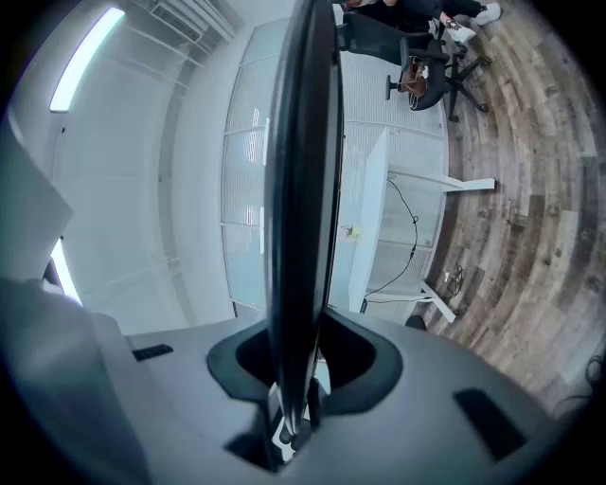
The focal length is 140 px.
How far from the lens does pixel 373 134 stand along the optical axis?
39.27 inches

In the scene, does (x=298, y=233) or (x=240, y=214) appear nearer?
(x=298, y=233)

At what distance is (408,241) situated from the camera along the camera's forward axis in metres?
1.097

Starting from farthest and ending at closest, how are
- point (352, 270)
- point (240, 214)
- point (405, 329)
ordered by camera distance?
1. point (240, 214)
2. point (352, 270)
3. point (405, 329)

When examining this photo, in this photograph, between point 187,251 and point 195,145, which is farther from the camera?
point 187,251

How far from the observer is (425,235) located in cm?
104.7

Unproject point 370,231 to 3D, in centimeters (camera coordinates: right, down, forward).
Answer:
(34.6, -4.5, 72.6)

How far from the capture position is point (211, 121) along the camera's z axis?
4.050ft

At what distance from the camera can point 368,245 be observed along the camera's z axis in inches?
28.67

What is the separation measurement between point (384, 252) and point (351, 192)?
1.965 feet

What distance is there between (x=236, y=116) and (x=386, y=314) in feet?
8.912

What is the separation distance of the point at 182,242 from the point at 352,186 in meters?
2.346

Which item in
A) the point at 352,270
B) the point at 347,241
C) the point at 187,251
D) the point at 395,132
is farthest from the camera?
the point at 187,251

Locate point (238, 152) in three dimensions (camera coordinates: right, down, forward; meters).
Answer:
(-0.724, -0.927, 1.299)

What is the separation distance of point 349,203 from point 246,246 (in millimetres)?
1156

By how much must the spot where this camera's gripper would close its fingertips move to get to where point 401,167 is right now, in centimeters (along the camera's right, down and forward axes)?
(59.3, -50.3, 62.5)

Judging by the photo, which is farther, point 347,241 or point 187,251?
point 187,251

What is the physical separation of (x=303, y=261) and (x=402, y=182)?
133.3 centimetres

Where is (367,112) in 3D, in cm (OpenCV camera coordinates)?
(54.0, -111.9, 94.2)

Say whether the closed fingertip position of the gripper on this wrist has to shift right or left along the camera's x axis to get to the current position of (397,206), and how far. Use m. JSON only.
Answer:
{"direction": "right", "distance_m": 0.768}

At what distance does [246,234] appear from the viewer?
147.7 cm

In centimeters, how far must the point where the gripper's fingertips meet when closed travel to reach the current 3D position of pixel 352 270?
123.2

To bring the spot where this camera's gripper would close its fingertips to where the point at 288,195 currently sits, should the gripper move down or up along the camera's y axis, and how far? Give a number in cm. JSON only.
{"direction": "up", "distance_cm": 7.2}

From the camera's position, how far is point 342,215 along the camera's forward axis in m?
1.232

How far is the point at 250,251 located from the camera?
1.511 m

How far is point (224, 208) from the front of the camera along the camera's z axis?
1.477 metres

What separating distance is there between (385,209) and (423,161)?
57.4cm
